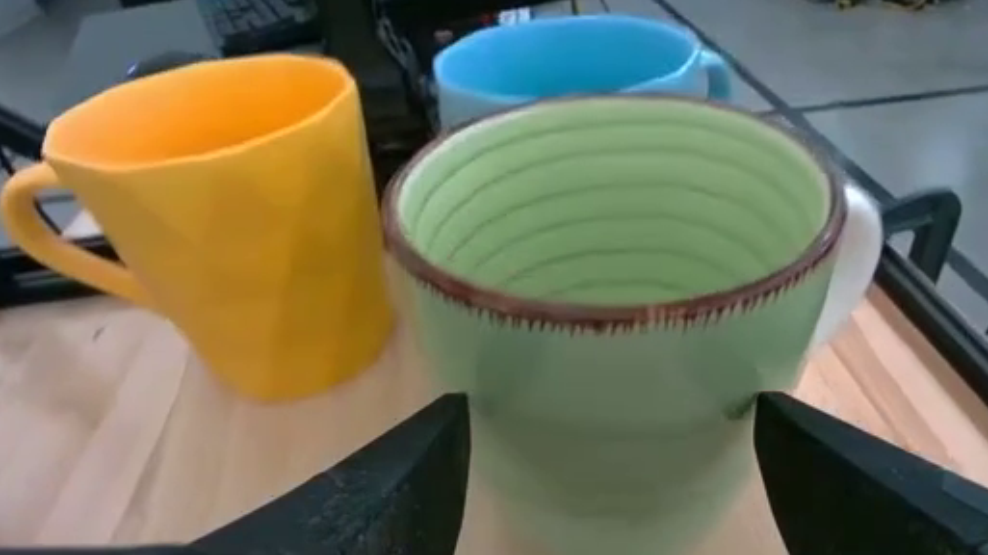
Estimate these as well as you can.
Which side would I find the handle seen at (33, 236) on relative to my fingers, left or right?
Left, no doubt.
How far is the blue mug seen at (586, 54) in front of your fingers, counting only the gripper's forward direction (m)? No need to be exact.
Something like 0.14 metres.
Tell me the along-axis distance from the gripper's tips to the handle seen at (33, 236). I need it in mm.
Still 101 millimetres.
